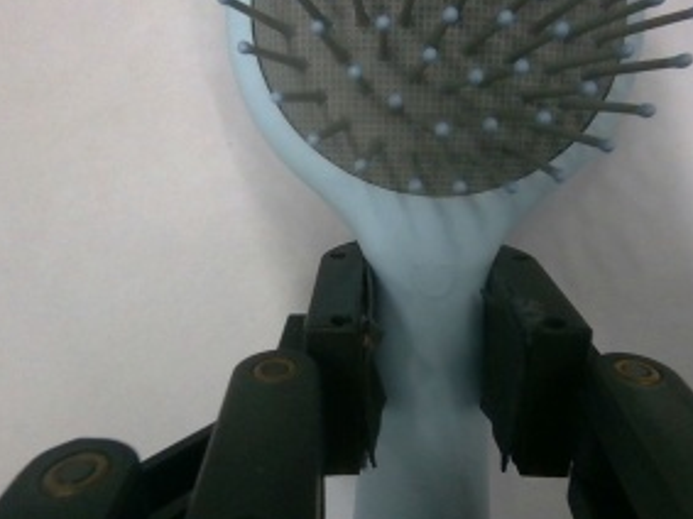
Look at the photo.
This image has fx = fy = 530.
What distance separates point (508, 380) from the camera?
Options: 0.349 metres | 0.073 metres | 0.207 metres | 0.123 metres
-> 0.073 metres
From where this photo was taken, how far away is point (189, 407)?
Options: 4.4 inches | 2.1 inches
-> 4.4 inches
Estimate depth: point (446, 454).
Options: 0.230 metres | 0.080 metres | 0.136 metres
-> 0.080 metres
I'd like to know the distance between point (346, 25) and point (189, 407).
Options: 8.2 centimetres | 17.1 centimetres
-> 8.2 centimetres
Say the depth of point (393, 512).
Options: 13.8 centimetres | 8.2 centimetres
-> 8.2 centimetres
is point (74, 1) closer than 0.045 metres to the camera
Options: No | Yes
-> No
